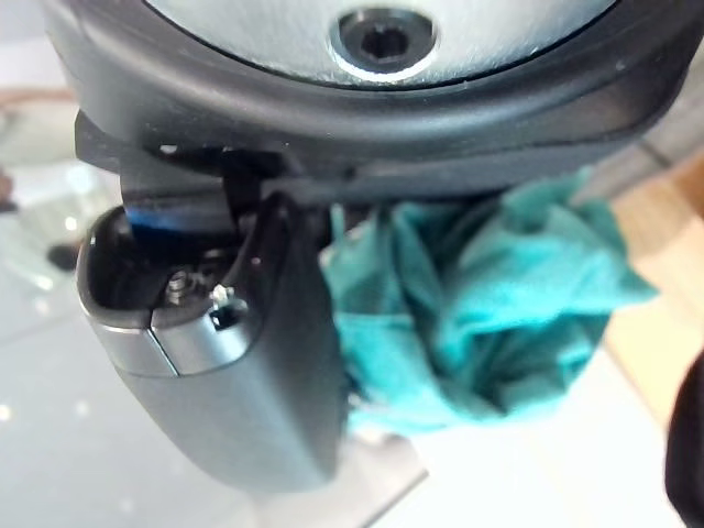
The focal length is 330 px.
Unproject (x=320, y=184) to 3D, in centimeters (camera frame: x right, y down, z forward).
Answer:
(-0.8, -1.7, 6.8)

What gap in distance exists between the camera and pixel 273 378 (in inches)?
2.50

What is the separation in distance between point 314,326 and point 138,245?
0.037 meters

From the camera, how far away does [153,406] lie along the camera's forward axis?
2.58 inches

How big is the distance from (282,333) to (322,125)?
0.122 feet

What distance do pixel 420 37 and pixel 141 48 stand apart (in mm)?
35

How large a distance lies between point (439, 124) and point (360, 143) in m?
0.012

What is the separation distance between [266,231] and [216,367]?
2.6cm

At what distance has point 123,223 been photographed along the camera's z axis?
0.209 feet

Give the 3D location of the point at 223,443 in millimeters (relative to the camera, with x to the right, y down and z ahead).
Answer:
(-29, 38, 72)

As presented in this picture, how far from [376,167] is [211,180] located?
29 millimetres

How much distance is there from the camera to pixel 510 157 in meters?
0.060

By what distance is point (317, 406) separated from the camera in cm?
7.7

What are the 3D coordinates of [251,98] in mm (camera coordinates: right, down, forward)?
(-15, -23, 46)

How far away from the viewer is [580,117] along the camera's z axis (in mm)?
52

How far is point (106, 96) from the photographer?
4.8 centimetres

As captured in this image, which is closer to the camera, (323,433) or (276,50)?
(276,50)

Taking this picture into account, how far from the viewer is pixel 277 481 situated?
83 mm

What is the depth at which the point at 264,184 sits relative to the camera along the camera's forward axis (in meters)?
0.065

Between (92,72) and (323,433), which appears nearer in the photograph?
(92,72)
